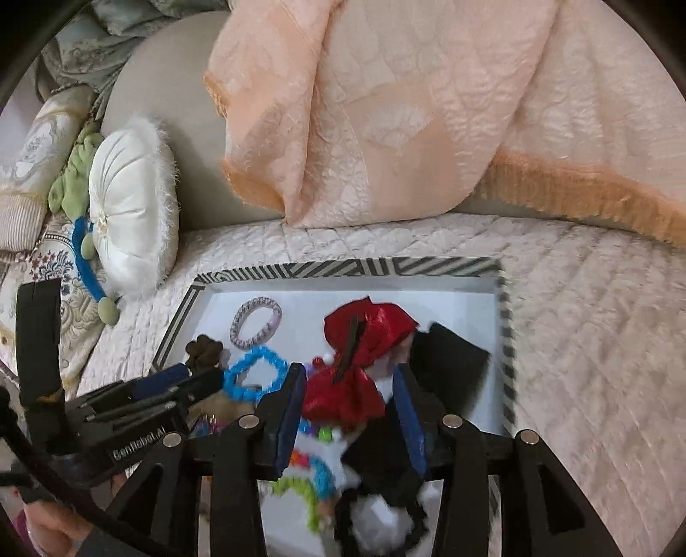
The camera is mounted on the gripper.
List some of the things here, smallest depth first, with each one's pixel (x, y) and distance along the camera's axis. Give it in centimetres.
- colorful beaded bracelet: [323, 482], 14.4 cm
- red satin hair bow: [353, 399], 14.7 cm
- colorful beaded bracelet: [324, 434], 16.5 cm
- blue beaded bracelet: [236, 393], 18.6 cm
- white box tray: [469, 297], 19.1 cm
- colorful beaded bracelet: [318, 363], 19.9 cm
- beige cushion: [474, 204], 22.8 cm
- silver beaded bracelet: [266, 332], 24.0 cm

